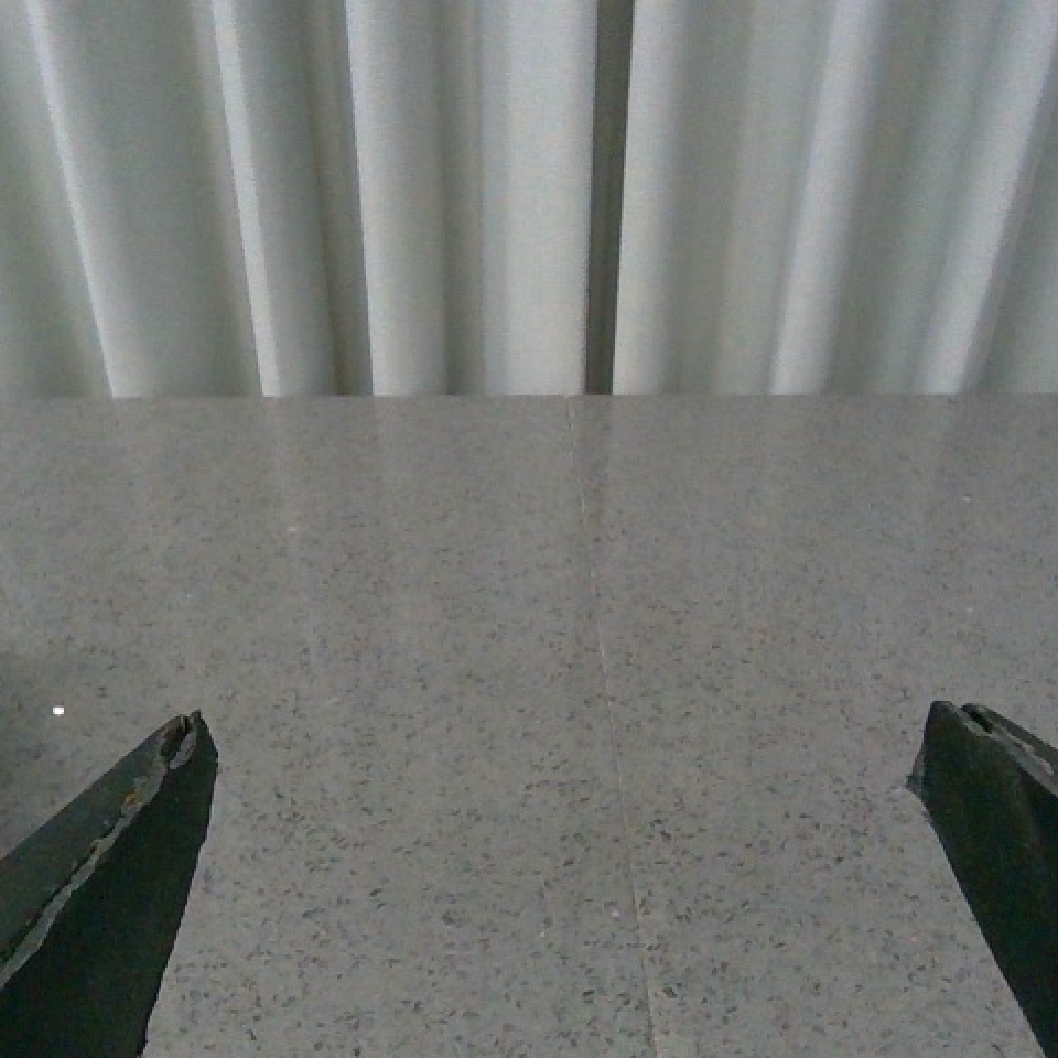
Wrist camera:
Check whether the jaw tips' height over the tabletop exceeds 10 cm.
yes
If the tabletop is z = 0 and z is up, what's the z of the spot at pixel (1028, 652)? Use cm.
Its height is 0.0 cm.
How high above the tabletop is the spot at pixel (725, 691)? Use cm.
Its height is 0.0 cm.
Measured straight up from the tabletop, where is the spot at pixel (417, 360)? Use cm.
Its height is 2.3 cm.
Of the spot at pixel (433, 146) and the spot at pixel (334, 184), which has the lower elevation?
It's the spot at pixel (334, 184).
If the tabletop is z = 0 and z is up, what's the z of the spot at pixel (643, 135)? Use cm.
It's 17.3 cm up.
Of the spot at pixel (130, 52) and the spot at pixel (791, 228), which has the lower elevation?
It's the spot at pixel (791, 228).
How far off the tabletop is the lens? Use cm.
The camera is at 22.3 cm.
